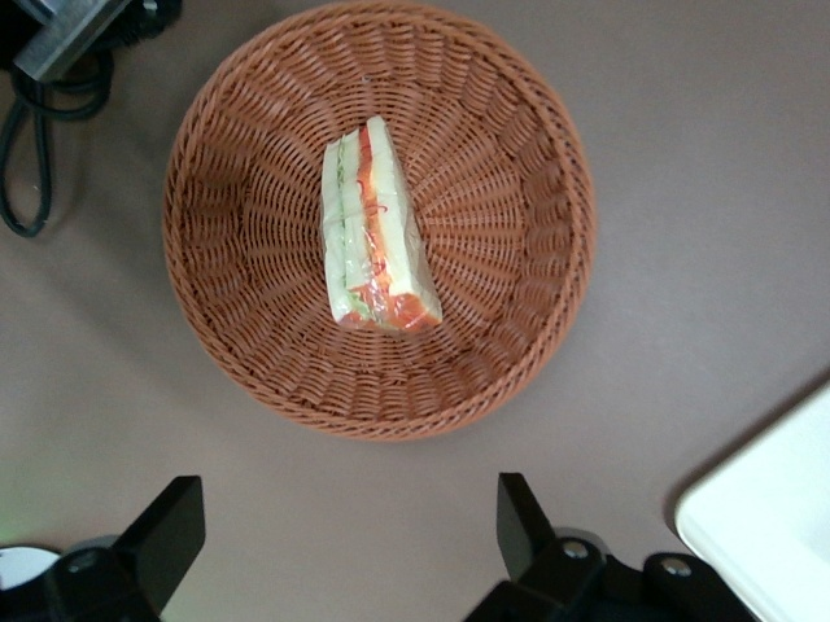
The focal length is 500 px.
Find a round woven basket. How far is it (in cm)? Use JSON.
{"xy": [519, 324], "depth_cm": 36.4}
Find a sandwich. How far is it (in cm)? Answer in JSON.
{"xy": [376, 233], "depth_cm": 29.0}
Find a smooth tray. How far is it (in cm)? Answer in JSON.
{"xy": [765, 518], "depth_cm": 41.7}
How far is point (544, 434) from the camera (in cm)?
41.9
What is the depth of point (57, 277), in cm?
41.9
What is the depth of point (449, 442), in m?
0.426
